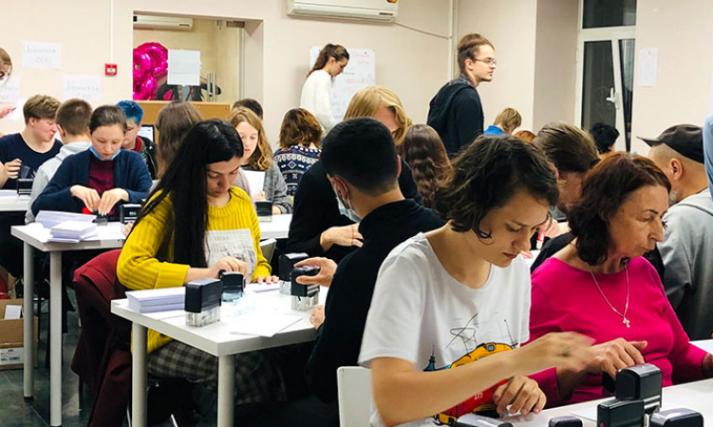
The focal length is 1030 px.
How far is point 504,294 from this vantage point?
7.47 ft

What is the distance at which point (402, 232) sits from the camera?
255 cm

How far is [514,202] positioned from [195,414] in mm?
2545

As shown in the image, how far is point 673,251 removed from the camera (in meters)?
3.05

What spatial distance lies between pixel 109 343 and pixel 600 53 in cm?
750

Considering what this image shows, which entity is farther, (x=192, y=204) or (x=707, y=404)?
(x=192, y=204)

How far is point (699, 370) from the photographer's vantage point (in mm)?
2518

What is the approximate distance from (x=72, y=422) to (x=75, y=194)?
122 cm

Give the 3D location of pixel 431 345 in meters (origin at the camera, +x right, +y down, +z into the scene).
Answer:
(0.16, 0.28, 2.14)

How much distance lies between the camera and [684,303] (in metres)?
3.15

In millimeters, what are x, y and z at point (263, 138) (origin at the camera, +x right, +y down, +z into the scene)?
(-541, -439, 6144)

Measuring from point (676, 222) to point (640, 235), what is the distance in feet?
2.53

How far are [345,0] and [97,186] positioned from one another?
17.4 feet

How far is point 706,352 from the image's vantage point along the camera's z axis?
2512 millimetres

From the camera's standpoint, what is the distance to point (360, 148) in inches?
105

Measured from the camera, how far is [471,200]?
2.09 metres

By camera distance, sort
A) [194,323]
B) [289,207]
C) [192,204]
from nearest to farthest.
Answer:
[194,323] < [192,204] < [289,207]

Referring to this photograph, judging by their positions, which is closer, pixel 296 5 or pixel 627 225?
pixel 627 225

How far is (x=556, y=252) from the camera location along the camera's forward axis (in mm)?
2760

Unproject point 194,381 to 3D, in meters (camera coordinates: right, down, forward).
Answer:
(-0.51, 0.54, 3.29)

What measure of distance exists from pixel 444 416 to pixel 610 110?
8.08 meters

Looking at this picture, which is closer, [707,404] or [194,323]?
[707,404]

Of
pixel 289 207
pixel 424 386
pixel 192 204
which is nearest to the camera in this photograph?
pixel 424 386
